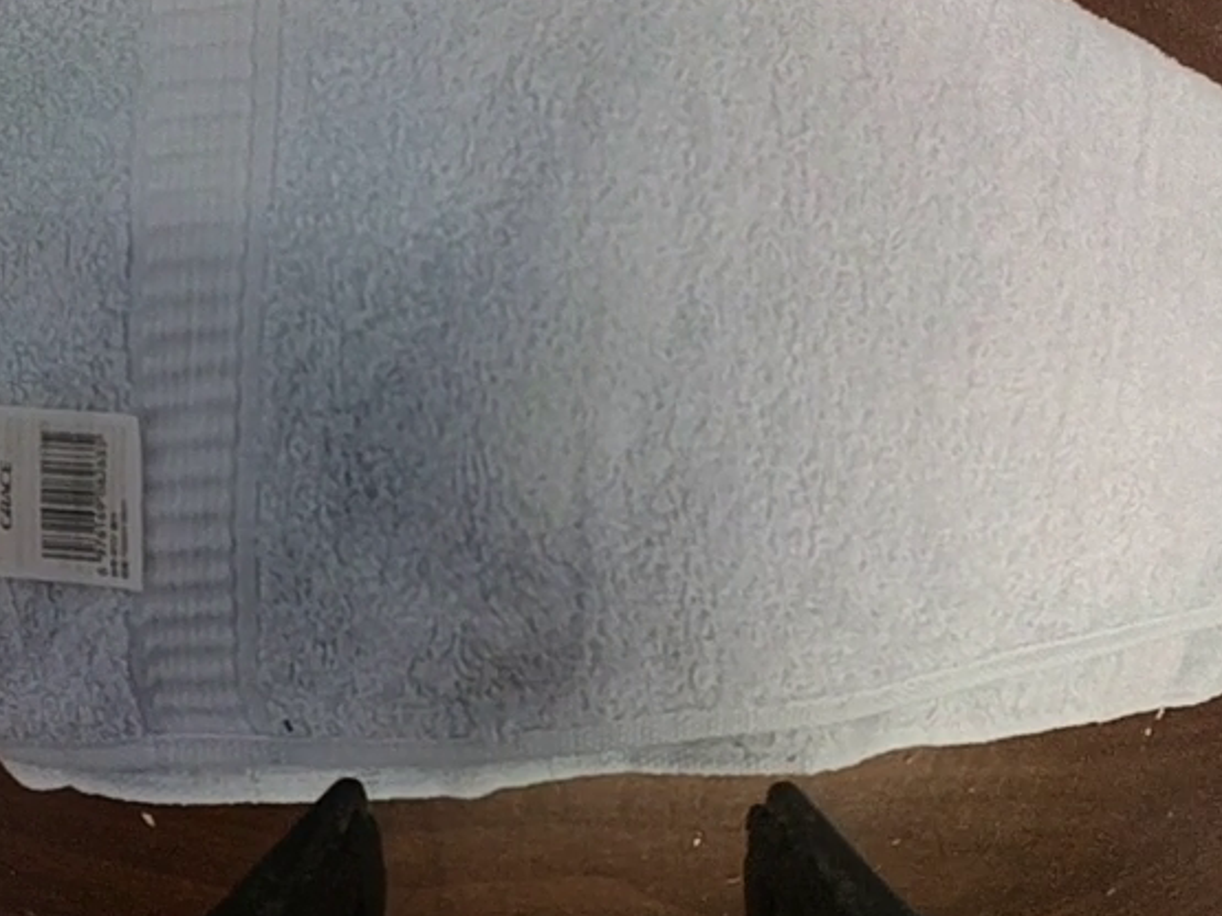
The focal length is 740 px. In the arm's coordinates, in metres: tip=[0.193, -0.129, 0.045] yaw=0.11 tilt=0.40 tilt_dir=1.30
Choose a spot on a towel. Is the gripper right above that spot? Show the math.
Towel: pixel (593, 329)
Where the gripper would land: (534, 726)
Gap right in the picture ≈ 0.010 m
Gap up in the picture ≈ 0.069 m
Picture right, in the arm's axes = (cos(yaw), sin(yaw)) = (cos(0.11), sin(0.11)) = (0.994, 0.110)
Picture up, in the arm's axes = (-sin(yaw), cos(yaw)) = (-0.110, 0.994)
Move = gap right × picture right + gap up × picture up = 0.010 × (0.994, 0.110) + 0.069 × (-0.110, 0.994) = (0.002, 0.070) m
New position = tip + move = (0.193, -0.129) + (0.002, 0.070) = (0.195, -0.059) m
Length of the move = √(0.002² + 0.070²) = 0.070 m
Lined up (within 0.02 m)? 0.070 ≥ 0.02, so no
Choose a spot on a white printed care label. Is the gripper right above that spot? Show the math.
White printed care label: pixel (31, 492)
Where the gripper would land: (534, 726)
Gap right in the picture ≈ -0.089 m
Gap up in the picture ≈ 0.043 m
Picture right, in the arm's axes = (cos(yaw), sin(yaw)) = (cos(0.11), sin(0.11)) = (0.994, 0.110)
Picture up, in the arm's axes = (-sin(yaw), cos(yaw)) = (-0.110, 0.994)
Move = gap right × picture right + gap up × picture up = -0.089 × (0.994, 0.110) + 0.043 × (-0.110, 0.994) = (-0.093, 0.033) m
New position = tip + move = (0.193, -0.129) + (-0.093, 0.033) = (0.100, -0.096) m
Length of the move = √((-0.093)² + 0.033²) = 0.099 m
Lined up (within 0.02 m)? 0.099 ≥ 0.02, so no
